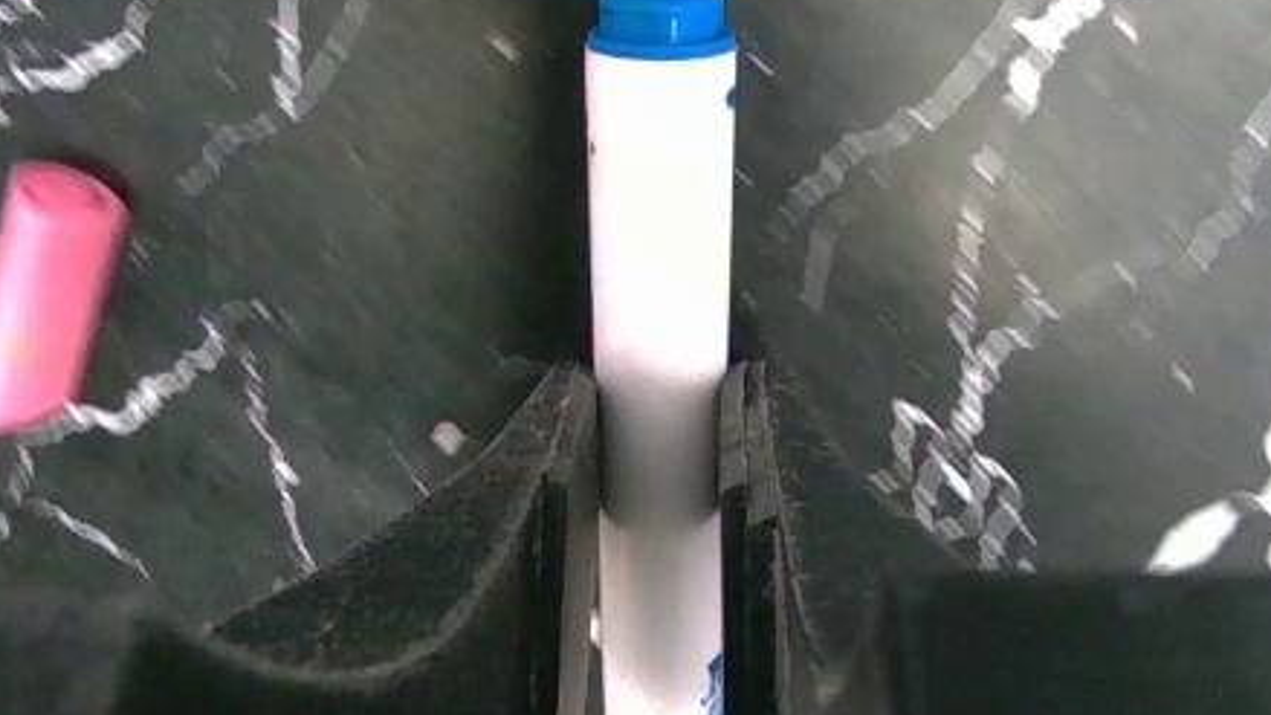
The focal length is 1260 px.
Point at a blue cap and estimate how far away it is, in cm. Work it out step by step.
Position in the image: (661, 15)
Endpoints: (600, 20), (725, 20)
Size in the image = 725 - 600 = 125 px
Physical size ≈ 1.3 cm
Distance = focal length · physical size / size in the image = 1260 · 1.3 / 125 = 13.1 cm
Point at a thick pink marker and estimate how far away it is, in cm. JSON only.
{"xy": [65, 218], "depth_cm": 14.2}
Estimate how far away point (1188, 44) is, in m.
0.139
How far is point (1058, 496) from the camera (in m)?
0.164
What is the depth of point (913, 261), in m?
0.150
